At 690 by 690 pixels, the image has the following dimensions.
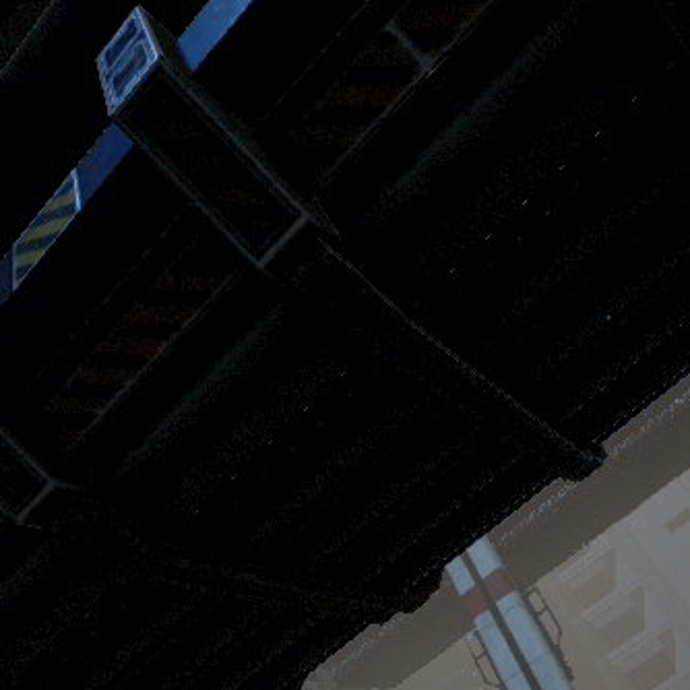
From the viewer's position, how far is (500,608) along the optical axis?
80.8ft

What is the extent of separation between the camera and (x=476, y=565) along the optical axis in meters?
26.1

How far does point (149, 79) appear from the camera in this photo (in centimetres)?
207

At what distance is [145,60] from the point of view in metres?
2.12

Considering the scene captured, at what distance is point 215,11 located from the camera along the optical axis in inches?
89.5

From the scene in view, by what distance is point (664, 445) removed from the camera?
2569cm

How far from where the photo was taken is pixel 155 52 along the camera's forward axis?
2.08 metres

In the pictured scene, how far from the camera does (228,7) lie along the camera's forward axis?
2.21 meters

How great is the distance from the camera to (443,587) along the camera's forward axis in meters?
28.1
